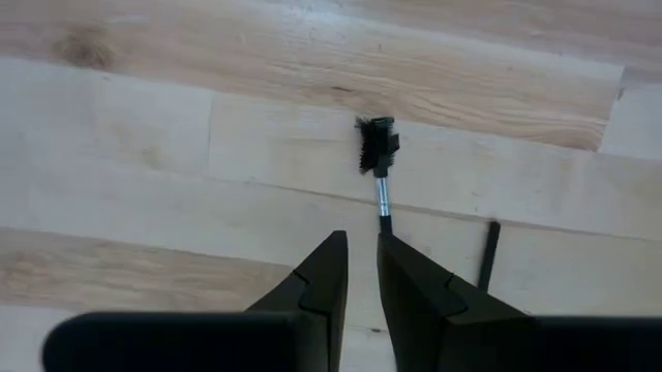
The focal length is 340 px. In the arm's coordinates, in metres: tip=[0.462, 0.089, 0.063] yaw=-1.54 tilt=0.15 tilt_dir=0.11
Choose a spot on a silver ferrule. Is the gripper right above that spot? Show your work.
Silver ferrule: at (383, 189)
Spot straight below the gripper: (353, 195)
Offset right in the image ≈ 0.015 m
Offset up in the image ≈ 0.004 m
Image right, in the arm's axes = (cos(yaw), sin(yaw)) = (cos(-1.54), sin(-1.54)) = (0.031, -1.000)
Image up, in the arm's axes = (-sin(yaw), cos(yaw)) = (1.000, 0.031)
Move = offset right × image right + offset up × image up = 0.015 × (0.031, -1.000) + 0.004 × (1.000, 0.031) = (0.004, -0.015) m
Goal = tip + move = (0.462, 0.089) + (0.004, -0.015) = (0.466, 0.074) m
Length of the move = √(0.004² + (-0.015)²) = 0.016 m
Lined up (within 0.02 m)? 0.016 < 0.02, so yes
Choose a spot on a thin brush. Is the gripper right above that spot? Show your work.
Thin brush: at (380, 145)
Spot straight below the gripper: (353, 195)
Offset right in the image ≈ 0.013 m
Offset up in the image ≈ 0.028 m
Image right, in the arm's axes = (cos(yaw), sin(yaw)) = (cos(-1.54), sin(-1.54)) = (0.031, -1.000)
Image up, in the arm's axes = (-sin(yaw), cos(yaw)) = (1.000, 0.031)
Move = offset right × image right + offset up × image up = 0.013 × (0.031, -1.000) + 0.028 × (1.000, 0.031) = (0.028, -0.012) m
Goal = tip + move = (0.462, 0.089) + (0.028, -0.012) = (0.490, 0.077) m
Length of the move = √(0.028² + (-0.012)²) = 0.030 m
Lined up (within 0.02 m)? 0.030 ≥ 0.02, so no
